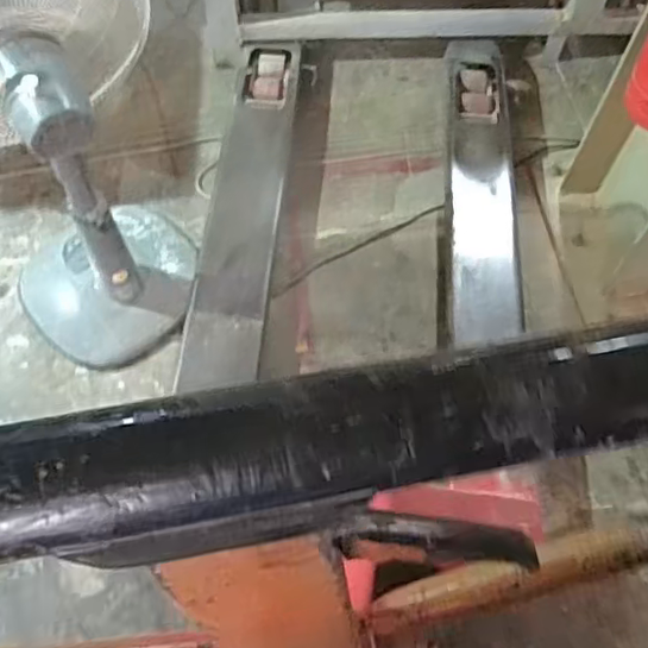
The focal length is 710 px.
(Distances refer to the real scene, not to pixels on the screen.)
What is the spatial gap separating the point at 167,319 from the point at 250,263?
201mm

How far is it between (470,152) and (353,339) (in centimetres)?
53.8

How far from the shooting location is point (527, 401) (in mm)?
161

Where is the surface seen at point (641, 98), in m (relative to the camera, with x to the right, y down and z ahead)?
(0.541, -0.384, 1.128)

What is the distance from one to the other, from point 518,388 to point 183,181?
162.8cm

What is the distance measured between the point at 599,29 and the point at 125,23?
1231 mm

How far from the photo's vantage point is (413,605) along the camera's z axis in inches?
13.80

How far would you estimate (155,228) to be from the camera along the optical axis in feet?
5.130

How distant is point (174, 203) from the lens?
5.466 feet

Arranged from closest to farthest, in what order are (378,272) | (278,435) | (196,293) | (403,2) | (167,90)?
(278,435) < (196,293) < (378,272) < (167,90) < (403,2)

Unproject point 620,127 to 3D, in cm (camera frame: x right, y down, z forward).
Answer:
(64.2, -42.5, 144.9)

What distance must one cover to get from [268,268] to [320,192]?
0.245 metres

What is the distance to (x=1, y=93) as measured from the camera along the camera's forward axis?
94.1 centimetres

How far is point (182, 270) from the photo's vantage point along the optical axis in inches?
60.70

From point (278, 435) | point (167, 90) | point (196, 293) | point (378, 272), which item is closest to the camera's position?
point (278, 435)

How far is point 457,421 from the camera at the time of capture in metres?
0.160

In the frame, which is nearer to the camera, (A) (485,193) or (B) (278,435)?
(B) (278,435)

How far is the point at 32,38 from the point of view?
950 millimetres

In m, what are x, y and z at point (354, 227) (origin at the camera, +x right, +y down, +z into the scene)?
(0.072, -0.227, 1.614)

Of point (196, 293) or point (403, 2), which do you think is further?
point (403, 2)

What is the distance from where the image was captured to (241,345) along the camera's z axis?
1439 mm

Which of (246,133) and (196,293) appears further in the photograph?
(246,133)

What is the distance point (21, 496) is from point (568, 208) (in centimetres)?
161.6
